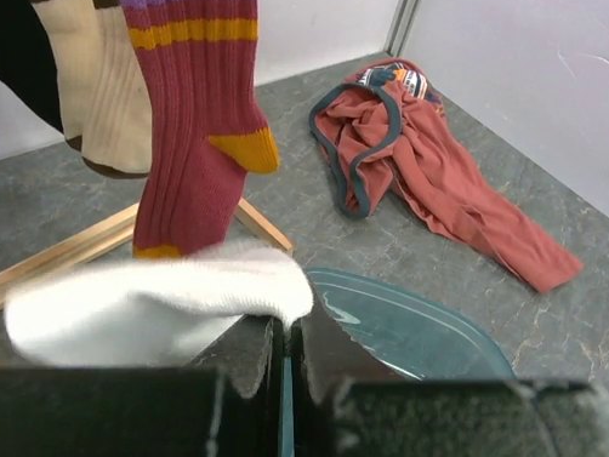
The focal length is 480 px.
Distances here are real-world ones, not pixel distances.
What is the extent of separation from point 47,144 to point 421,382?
2.264ft

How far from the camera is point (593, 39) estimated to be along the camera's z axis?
0.678m

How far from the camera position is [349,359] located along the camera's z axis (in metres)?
0.083

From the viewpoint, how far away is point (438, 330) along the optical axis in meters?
0.455

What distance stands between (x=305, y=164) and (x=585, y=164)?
445 millimetres

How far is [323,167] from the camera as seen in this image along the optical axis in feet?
2.228

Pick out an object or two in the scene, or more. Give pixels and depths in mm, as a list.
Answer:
- white sock (148, 303): 121 mm

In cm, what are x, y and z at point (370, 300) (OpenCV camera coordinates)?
(6.3, 6.8, 45.7)

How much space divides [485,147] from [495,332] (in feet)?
1.160

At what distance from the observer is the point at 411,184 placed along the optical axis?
645mm

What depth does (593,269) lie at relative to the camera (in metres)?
0.637

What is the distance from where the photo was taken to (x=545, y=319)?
0.569 metres

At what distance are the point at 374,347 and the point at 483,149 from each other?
0.438 metres

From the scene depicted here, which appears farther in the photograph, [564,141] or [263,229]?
[564,141]

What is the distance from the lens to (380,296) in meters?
0.456

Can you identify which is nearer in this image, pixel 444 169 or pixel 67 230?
pixel 67 230

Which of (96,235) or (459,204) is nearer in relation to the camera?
(96,235)

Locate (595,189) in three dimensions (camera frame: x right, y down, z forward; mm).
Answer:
(456, -61, 749)
